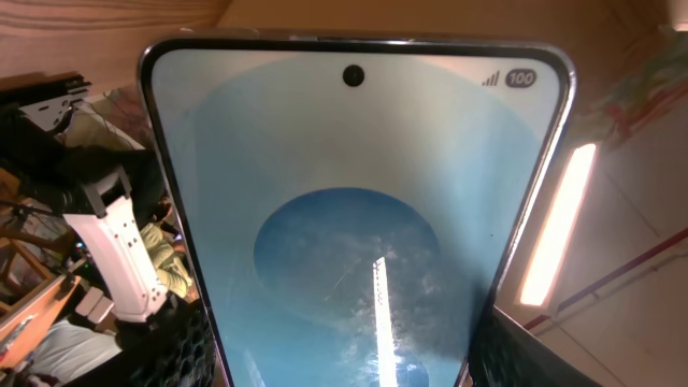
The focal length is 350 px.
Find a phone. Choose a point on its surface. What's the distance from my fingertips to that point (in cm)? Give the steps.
Where the fingertips would meet: pixel (341, 318), depth ~ 9.5 cm
Phone: pixel (355, 151), depth ~ 6.2 cm
Ahead = object depth - fingertip depth = 6.2 - 9.5 = -3.3 cm
Right of the fingertips ~ 0.3 cm
Down from the fingertips ~ -4.1 cm
Straight-line distance = sqrt(ahead**2 + right**2 + down**2) = sqrt((-3.3)**2 + 0.3**2 + (-4.1)**2) = 5.3 cm
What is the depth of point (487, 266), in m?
0.074
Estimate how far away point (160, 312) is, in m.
0.538
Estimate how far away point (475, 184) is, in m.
0.064
